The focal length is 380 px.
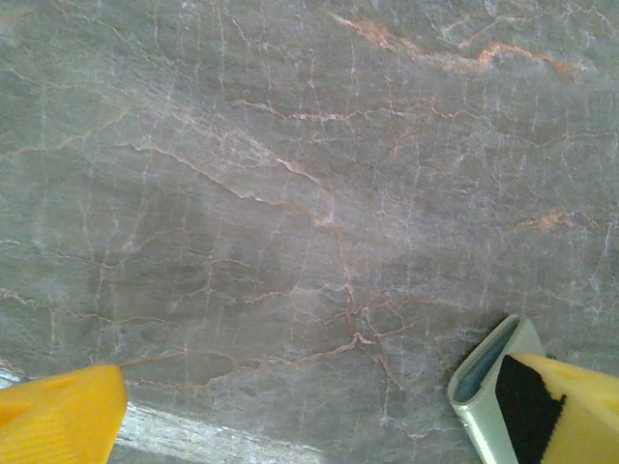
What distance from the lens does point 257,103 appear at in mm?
180

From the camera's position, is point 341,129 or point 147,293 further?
point 341,129

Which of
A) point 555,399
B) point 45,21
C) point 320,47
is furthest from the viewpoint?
point 320,47

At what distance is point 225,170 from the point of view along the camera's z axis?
0.583 feet

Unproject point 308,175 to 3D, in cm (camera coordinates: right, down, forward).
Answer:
(0.2, -2.9, 19.1)

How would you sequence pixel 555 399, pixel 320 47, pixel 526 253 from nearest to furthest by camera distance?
pixel 555 399 < pixel 320 47 < pixel 526 253

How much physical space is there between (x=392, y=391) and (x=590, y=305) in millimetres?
166

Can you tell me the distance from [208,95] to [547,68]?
0.213 metres

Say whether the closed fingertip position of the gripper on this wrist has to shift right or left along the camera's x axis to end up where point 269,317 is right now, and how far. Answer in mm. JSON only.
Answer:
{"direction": "left", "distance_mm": 19}

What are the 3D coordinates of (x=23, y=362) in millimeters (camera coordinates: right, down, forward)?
(-116, 54, 156)

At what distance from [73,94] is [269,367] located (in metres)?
0.152

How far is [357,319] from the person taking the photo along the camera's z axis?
206mm

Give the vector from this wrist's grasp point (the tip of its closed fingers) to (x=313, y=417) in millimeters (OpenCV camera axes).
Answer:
(4, 64, 108)

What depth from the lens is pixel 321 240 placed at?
0.196 m

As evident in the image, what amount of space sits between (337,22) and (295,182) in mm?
84

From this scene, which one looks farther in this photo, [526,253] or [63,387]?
[526,253]

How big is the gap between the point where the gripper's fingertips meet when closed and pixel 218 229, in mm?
101

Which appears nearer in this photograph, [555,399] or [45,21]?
[555,399]

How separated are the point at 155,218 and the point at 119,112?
0.047 meters

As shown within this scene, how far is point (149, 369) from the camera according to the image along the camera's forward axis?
172 mm

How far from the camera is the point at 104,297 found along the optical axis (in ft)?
0.539

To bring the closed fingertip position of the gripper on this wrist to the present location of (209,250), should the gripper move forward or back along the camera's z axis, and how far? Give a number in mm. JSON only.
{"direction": "forward", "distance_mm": 84}

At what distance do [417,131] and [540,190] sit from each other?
0.100 meters

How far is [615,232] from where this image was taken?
27.2 centimetres

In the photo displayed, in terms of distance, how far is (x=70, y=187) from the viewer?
6.18 inches

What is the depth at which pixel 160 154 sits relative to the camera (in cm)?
16.8

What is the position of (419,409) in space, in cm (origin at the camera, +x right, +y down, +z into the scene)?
(6.8, 10.5, 22.5)
